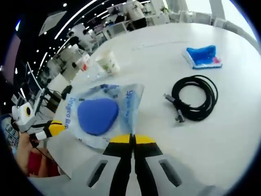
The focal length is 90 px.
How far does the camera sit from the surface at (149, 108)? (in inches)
7.0
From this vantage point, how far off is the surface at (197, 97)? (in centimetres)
14.6
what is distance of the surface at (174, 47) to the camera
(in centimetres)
28.4
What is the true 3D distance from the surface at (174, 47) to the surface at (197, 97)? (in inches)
9.8
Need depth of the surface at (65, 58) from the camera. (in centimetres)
339.8
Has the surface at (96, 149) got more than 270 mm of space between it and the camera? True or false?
False.
